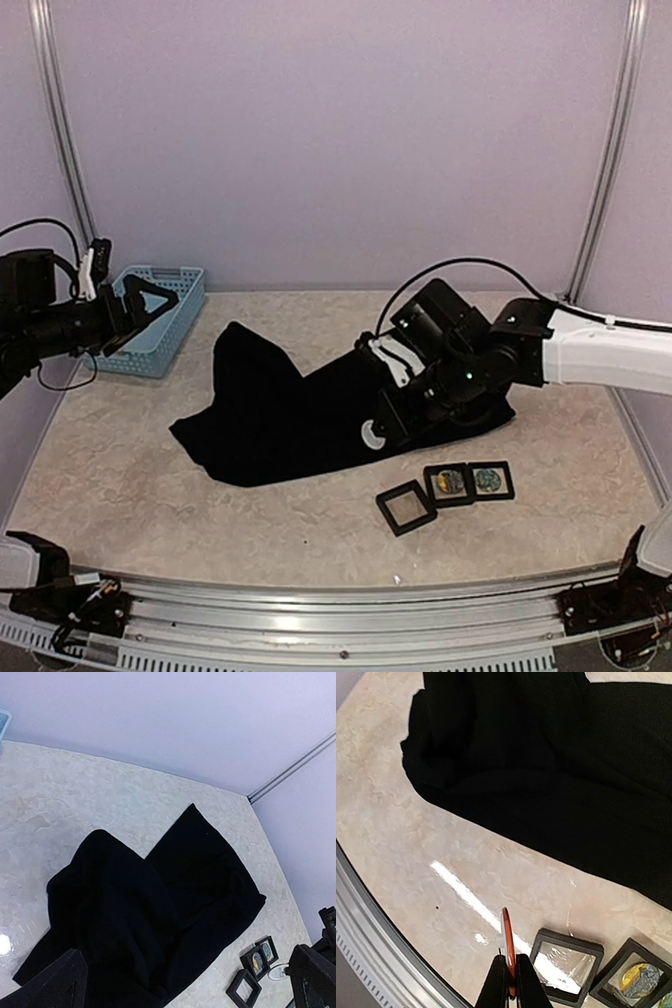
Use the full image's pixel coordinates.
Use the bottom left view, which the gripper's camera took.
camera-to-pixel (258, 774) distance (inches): 33.1
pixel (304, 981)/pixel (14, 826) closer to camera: pixel (304, 981)
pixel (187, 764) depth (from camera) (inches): 26.9
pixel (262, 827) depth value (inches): 34.8
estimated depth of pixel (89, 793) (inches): 18.4
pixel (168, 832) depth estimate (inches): 21.6
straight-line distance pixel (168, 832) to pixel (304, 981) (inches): 18.9
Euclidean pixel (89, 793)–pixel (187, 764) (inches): 12.9
